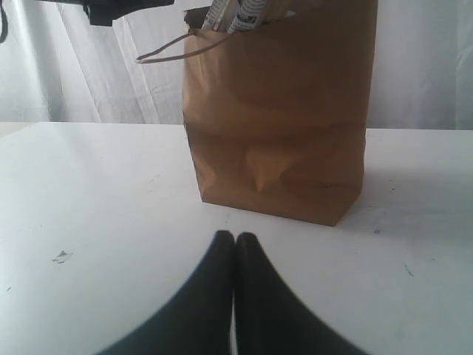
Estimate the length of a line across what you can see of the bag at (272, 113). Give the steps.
Physical size: about 25.4 cm
Opposite edges: (264, 213), (280, 20)
Apparent size = sqrt((280 - 264)^2 + (213 - 20)^2) = 194 px
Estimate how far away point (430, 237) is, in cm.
41.8
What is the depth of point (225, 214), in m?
0.538
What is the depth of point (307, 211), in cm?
47.7
